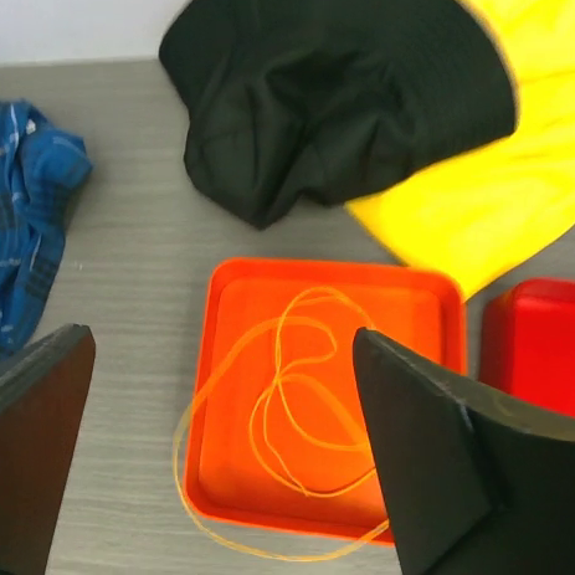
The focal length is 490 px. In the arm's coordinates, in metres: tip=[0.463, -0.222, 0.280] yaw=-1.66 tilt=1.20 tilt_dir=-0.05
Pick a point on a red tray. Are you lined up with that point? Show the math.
Red tray: pixel (556, 335)
Where the gripper would land if lowered straight down: (263, 403)
Offset right in the image ≈ 0.227 m
Offset up in the image ≈ 0.044 m
Image right, in the arm's axes = (cos(yaw), sin(yaw)) = (cos(-1.66), sin(-1.66)) = (-0.089, -0.996)
Image up, in the arm's axes = (-sin(yaw), cos(yaw)) = (0.996, -0.089)
Move = offset right * image right + offset up * image up = 0.227 * (-0.089, -0.996) + 0.044 * (0.996, -0.089) = (0.024, -0.230) m
Goal = tip + move = (0.463, -0.222) + (0.024, -0.230) = (0.487, -0.452) m
Length of the move = sqrt(0.024^2 + (-0.230)^2) = 0.231 m
Lined up (within 0.02 m)? 0.231 >= 0.02, so no
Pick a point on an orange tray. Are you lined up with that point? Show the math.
Orange tray: pixel (415, 307)
Where the gripper would land if lowered straight down: (263, 403)
Offset right in the image ≈ 0.124 m
Offset up in the image ≈ 0.071 m
Image right, in the arm's axes = (cos(yaw), sin(yaw)) = (cos(-1.66), sin(-1.66)) = (-0.089, -0.996)
Image up, in the arm's axes = (-sin(yaw), cos(yaw)) = (0.996, -0.089)
Move = offset right * image right + offset up * image up = 0.124 * (-0.089, -0.996) + 0.071 * (0.996, -0.089) = (0.060, -0.130) m
Goal = tip + move = (0.463, -0.222) + (0.060, -0.130) = (0.523, -0.352) m
Length of the move = sqrt(0.060^2 + (-0.130)^2) = 0.143 m
Lined up (within 0.02 m)? 0.143 >= 0.02, so no
